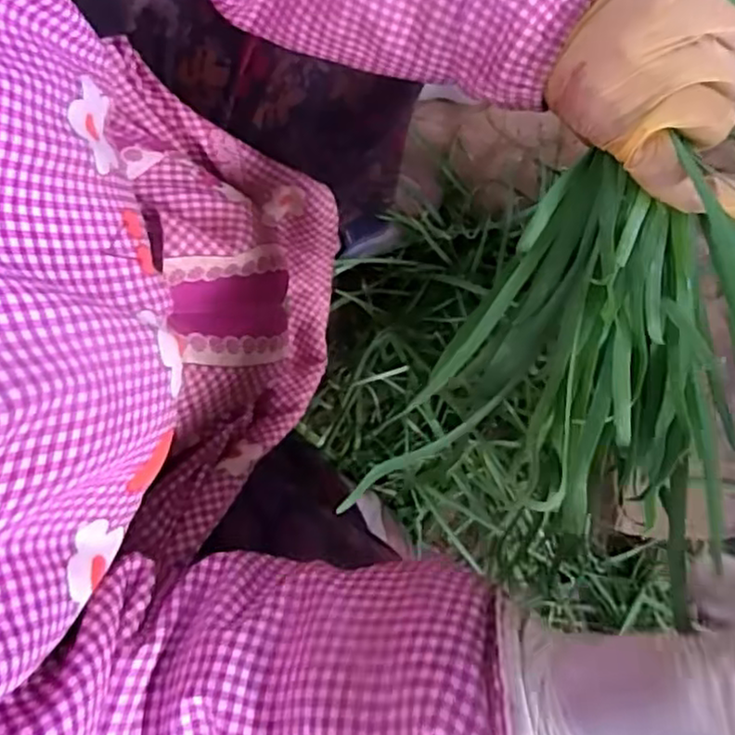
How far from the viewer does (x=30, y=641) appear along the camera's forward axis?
0.280 metres

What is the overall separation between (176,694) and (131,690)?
0.019 meters

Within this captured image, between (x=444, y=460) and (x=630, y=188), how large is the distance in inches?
19.09

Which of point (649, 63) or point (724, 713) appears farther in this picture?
point (649, 63)

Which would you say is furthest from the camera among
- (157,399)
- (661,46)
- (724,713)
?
(157,399)

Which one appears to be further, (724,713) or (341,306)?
(341,306)

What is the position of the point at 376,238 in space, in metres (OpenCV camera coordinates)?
(0.013, -0.144, 0.707)

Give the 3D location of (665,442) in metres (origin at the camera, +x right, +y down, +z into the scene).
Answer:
(0.126, 0.029, 0.278)

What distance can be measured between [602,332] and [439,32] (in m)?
0.170

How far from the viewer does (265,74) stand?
1.270ft

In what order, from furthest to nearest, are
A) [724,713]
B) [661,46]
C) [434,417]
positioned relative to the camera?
[434,417] > [661,46] > [724,713]

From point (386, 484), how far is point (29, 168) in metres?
0.545

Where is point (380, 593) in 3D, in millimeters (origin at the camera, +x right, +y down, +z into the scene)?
(8, 98, 329)

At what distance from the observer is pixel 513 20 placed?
277 millimetres

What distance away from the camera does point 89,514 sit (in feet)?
1.048

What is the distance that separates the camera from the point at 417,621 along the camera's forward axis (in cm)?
30.5

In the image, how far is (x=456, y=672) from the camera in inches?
11.09

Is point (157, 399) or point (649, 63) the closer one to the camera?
point (649, 63)

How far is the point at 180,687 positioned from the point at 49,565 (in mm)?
81

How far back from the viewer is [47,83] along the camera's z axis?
10.34 inches

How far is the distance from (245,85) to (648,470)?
1.029ft

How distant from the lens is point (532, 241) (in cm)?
29.4

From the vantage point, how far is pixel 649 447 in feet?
0.919
